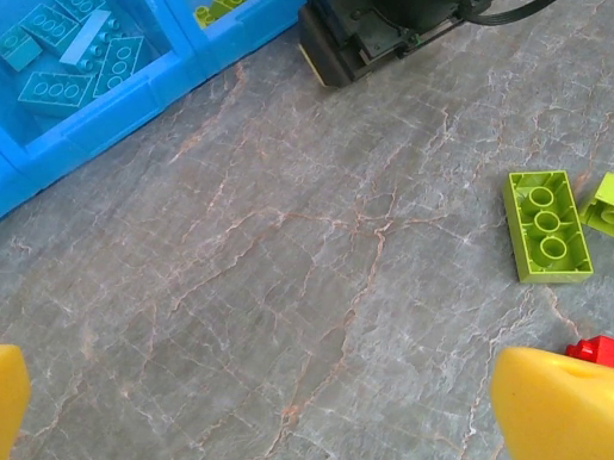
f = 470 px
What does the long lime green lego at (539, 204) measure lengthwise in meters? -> 0.066 meters
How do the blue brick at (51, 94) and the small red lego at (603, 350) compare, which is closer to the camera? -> the small red lego
